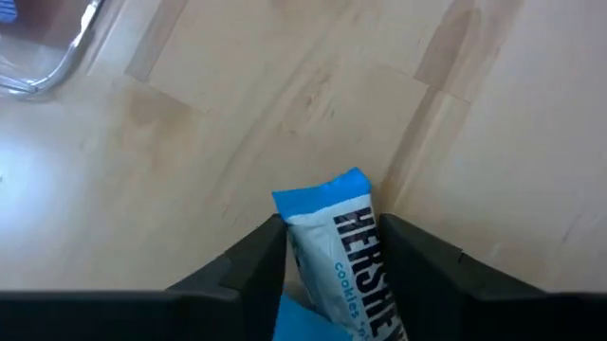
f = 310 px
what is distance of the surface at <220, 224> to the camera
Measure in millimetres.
118 mm.
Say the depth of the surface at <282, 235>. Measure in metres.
0.093 m.
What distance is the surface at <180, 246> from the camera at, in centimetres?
12.0 cm.
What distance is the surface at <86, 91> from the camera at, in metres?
0.131 m.
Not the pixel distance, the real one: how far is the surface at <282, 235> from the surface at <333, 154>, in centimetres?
3.7 cm.
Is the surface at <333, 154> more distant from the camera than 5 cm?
Yes.
